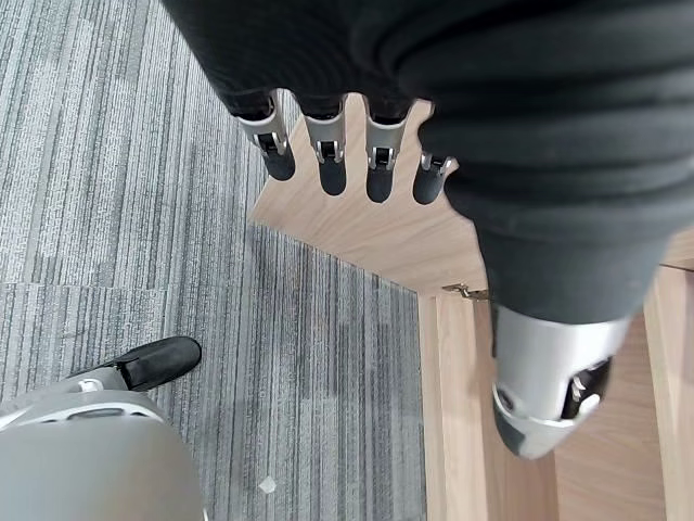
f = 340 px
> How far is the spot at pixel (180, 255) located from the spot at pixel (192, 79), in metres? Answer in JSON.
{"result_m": 0.337}
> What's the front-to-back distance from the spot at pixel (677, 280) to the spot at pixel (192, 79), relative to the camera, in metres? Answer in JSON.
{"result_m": 0.192}
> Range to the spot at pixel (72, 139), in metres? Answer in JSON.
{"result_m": 0.538}
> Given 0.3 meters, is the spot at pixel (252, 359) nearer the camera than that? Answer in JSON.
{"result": false}
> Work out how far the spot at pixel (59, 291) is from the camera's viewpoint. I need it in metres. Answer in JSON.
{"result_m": 0.501}
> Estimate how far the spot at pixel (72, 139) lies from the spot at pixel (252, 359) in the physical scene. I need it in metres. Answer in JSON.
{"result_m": 0.456}
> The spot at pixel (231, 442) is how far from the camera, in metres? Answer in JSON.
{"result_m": 0.578}
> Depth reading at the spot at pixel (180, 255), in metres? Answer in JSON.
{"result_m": 0.582}
